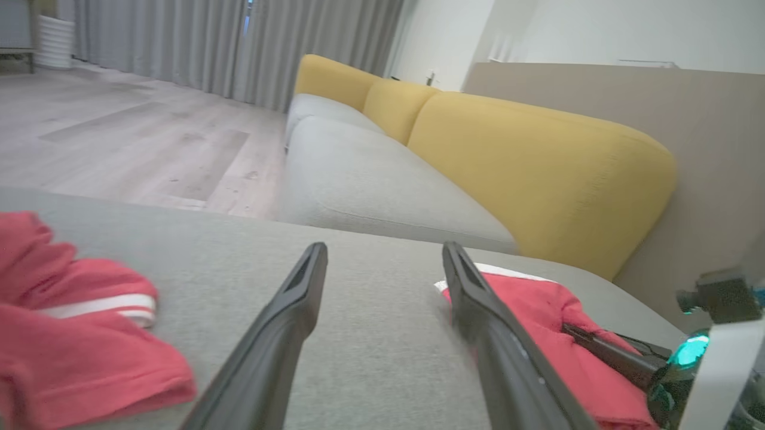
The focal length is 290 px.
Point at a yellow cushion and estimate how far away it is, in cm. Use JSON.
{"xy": [569, 175], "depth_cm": 70.3}
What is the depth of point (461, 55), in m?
1.827
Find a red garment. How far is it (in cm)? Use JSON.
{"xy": [88, 371], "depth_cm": 12.5}
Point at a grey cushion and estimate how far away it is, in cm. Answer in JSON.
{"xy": [362, 187], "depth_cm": 64.6}
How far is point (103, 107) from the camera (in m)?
1.617
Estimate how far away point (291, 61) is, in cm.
303.7
